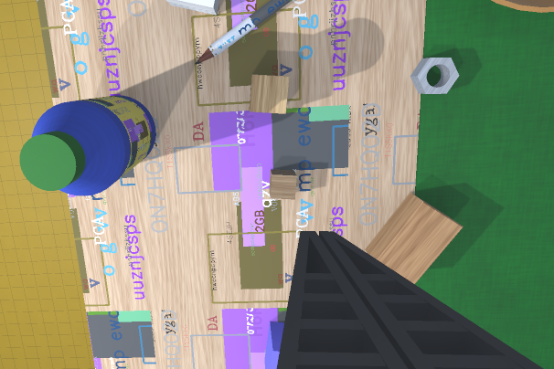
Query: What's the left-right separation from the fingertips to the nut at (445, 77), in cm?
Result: Right: 13.9 centimeters.
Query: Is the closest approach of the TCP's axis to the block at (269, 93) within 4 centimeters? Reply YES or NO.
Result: YES.
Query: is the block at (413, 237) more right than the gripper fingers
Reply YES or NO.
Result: YES.
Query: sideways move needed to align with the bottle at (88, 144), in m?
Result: Left: 0.100 meters.
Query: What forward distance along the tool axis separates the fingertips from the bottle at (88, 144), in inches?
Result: Around 4.8 inches.
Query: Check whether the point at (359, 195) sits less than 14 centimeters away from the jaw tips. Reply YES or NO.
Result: NO.
